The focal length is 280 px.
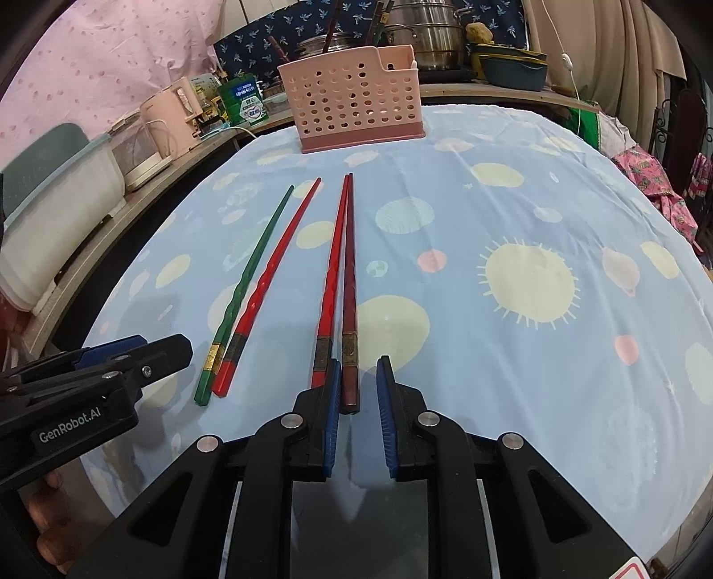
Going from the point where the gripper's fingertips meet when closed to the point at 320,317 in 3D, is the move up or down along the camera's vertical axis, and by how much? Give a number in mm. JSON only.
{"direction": "up", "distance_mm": 26}

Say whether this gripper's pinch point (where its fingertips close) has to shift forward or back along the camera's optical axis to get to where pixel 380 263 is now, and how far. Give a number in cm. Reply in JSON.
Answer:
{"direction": "forward", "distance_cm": 4.3}

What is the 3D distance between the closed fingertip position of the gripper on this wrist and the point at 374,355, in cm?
1.2

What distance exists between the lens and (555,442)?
0.273ft

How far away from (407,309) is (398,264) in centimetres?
3.6

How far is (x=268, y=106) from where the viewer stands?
2.459 feet

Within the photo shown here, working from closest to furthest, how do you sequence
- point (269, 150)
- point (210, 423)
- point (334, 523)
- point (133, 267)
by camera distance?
point (334, 523), point (210, 423), point (133, 267), point (269, 150)

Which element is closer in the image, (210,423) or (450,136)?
(210,423)

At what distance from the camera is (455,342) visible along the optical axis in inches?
5.01

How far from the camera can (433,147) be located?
0.920ft

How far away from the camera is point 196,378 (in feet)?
0.467

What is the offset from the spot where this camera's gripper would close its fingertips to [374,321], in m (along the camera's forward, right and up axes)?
(0.016, 0.007, 0.025)

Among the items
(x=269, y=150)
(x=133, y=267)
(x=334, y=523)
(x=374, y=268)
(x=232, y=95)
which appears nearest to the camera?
(x=334, y=523)

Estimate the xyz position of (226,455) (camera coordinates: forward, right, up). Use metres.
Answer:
(0.062, -0.037, -0.044)

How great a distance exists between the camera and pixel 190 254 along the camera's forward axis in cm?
24.2

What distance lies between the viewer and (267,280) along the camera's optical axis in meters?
0.182

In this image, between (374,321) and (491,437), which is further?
(374,321)

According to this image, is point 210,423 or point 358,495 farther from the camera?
point 210,423

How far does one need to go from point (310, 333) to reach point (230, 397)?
0.058 meters

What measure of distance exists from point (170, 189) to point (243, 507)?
644 mm

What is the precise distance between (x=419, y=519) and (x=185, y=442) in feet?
0.406

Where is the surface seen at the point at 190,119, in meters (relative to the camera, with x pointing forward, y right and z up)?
(0.582, -0.504, 0.541)

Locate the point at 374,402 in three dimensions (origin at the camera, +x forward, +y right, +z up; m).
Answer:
(0.117, 0.007, -0.046)

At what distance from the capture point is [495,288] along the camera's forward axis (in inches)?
5.57

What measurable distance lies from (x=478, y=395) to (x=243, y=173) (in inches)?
16.18

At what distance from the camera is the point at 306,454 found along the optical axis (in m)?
0.065

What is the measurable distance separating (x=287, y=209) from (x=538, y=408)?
0.823 feet
